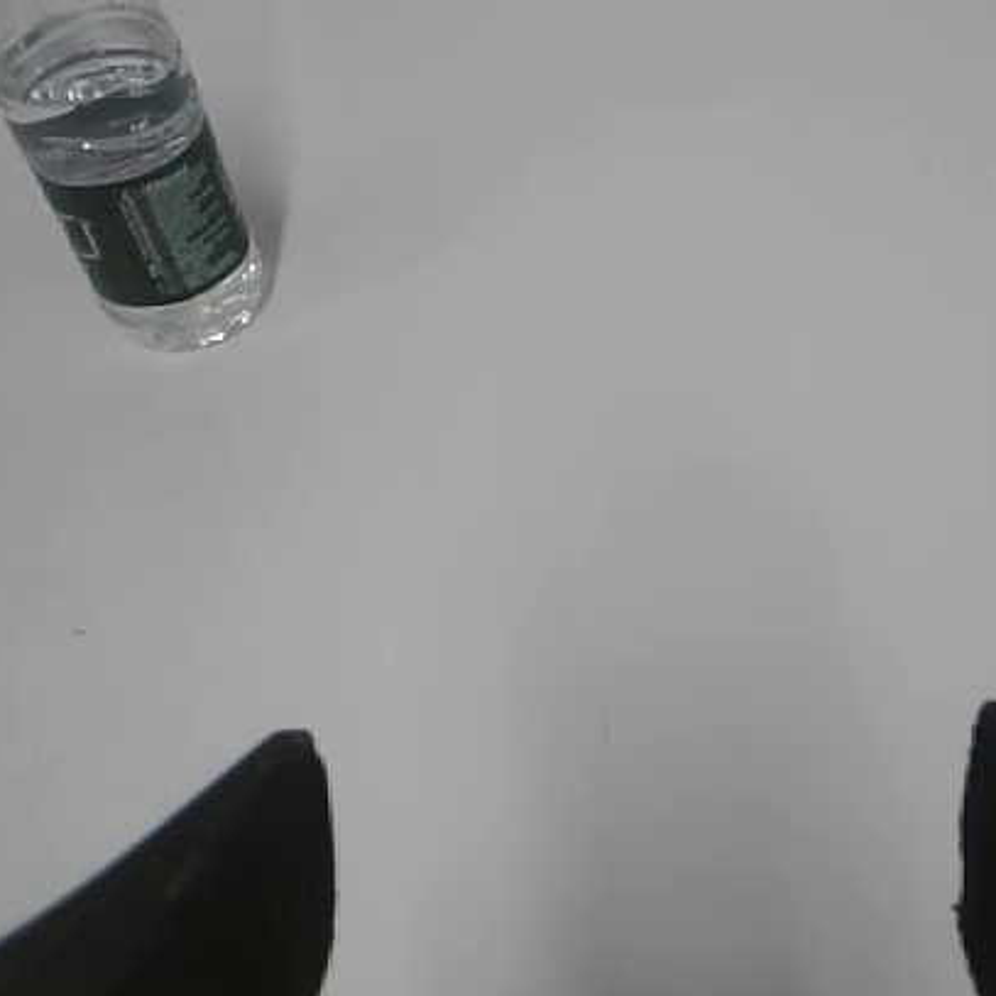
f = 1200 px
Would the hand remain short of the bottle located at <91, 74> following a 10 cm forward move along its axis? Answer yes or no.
Yes.

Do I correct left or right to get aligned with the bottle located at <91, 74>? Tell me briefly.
With the gripper as reference, the bottle located at <91, 74> sits to the left.

